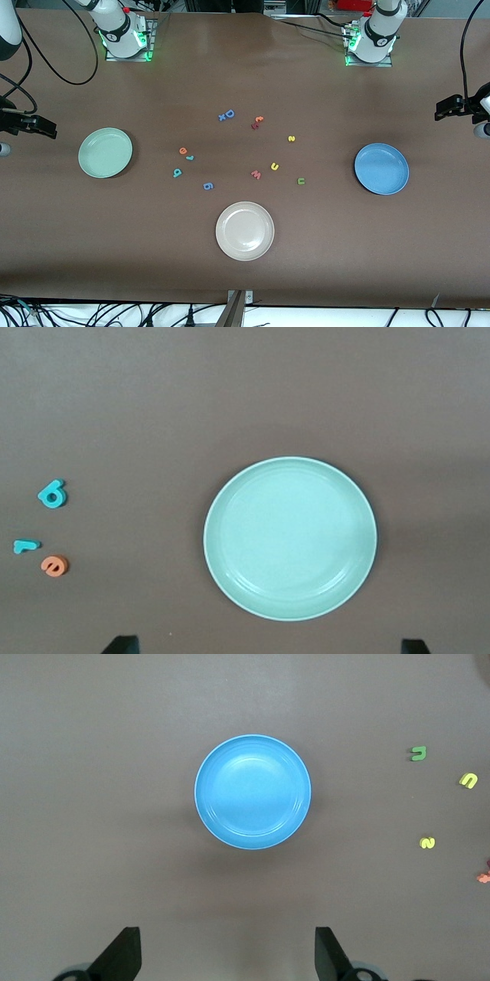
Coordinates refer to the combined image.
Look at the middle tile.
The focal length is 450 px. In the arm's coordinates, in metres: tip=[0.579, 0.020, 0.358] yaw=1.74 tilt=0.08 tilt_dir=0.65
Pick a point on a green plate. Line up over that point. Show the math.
Green plate: at (290, 538)
Spot straight below the gripper: (279, 481)
Offset right in the image ≈ 0.012 m
Offset up in the image ≈ -0.071 m
Image right, in the arm's axes = (cos(yaw), sin(yaw)) = (cos(1.74), sin(1.74)) = (-0.168, 0.986)
Image up, in the arm's axes = (-sin(yaw), cos(yaw)) = (-0.986, -0.168)
Move = offset right × image right + offset up × image up = 0.012 × (-0.168, 0.986) + (-0.071) × (-0.986, -0.168) = (0.068, 0.024) m
Goal = tip + move = (0.579, 0.020) + (0.068, 0.024) = (0.647, 0.044) m
Distance to move = √(0.068² + 0.024²) = 0.072 m
Lined up before moving (within 0.02 m)? 0.072 ≥ 0.02, so no
